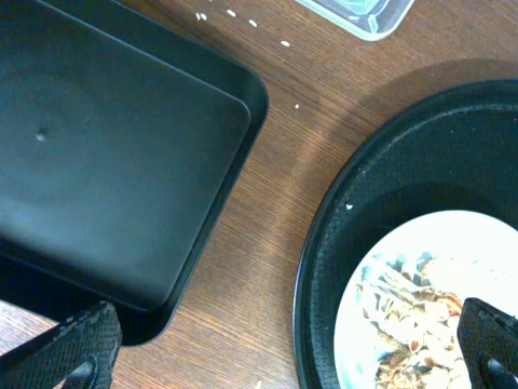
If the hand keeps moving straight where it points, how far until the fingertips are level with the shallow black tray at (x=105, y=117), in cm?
17.4
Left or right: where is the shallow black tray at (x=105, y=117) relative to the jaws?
left
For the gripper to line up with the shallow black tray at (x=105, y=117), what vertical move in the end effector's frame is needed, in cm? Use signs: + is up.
+1.3
